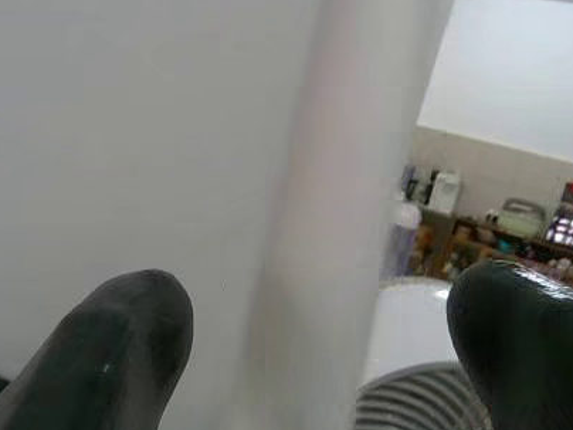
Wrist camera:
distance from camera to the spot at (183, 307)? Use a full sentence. Along the camera's viewing axis, the spot at (183, 307) is 95 mm out.
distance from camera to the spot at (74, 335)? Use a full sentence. Along the camera's viewing axis, the spot at (74, 335) is 69 mm out.
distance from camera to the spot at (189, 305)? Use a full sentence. Along the camera's viewing axis, the spot at (189, 305) is 100 mm out.
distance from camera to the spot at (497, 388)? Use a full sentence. Along the camera's viewing axis, the spot at (497, 388) is 85 mm out.
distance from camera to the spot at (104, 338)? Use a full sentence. Along the camera's viewing axis, the spot at (104, 338) is 68 mm out.
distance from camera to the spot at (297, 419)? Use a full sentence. Along the camera's viewing axis, the spot at (297, 419) is 114 mm out.
